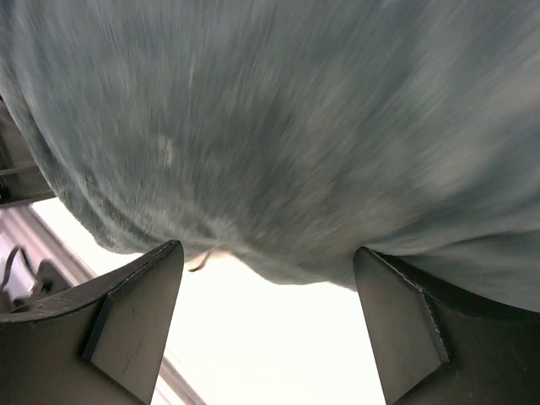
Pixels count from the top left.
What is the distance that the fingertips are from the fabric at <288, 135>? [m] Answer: about 0.067 meters
